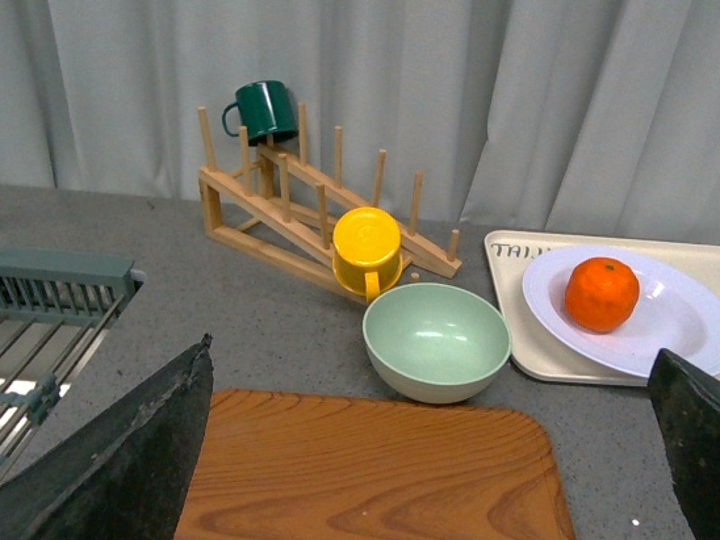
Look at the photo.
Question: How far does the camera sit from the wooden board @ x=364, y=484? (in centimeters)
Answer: I'd estimate 39.8 cm.

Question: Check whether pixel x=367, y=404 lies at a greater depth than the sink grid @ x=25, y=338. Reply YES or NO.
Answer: NO.

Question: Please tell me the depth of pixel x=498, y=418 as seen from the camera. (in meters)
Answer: 0.455 m from the camera.

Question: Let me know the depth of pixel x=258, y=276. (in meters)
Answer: Pixel x=258, y=276 sits about 0.640 m away.

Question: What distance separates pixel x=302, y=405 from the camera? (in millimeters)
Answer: Roughly 460 mm.

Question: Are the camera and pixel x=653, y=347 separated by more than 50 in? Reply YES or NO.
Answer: NO.

